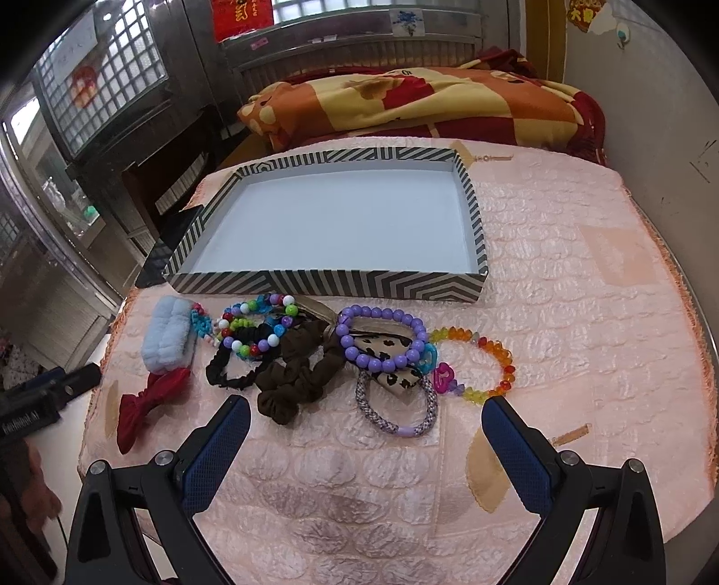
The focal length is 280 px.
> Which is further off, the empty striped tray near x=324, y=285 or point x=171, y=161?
point x=171, y=161
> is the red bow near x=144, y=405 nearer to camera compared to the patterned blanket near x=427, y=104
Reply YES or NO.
YES
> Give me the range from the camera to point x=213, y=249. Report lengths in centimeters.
31.2 cm
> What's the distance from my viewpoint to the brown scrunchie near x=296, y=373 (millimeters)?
194 mm
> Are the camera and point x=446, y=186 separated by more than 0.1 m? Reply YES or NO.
YES
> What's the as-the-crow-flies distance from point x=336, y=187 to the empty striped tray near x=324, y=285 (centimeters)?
18.2 cm
